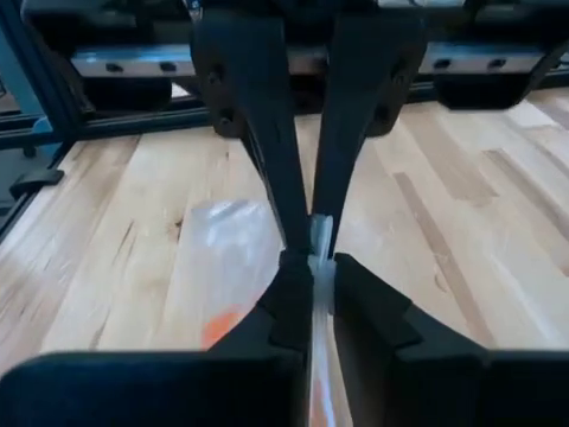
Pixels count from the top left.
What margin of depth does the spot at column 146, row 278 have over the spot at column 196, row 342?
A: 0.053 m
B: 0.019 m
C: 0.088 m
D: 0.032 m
A
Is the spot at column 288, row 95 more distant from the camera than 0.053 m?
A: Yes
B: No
A
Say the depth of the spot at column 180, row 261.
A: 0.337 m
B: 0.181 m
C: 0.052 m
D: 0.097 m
A
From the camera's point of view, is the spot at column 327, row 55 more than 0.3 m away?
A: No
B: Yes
A
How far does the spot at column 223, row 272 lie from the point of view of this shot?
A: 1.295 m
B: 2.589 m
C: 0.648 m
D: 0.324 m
D
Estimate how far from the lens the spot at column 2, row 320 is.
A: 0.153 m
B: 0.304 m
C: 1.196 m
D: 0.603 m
B
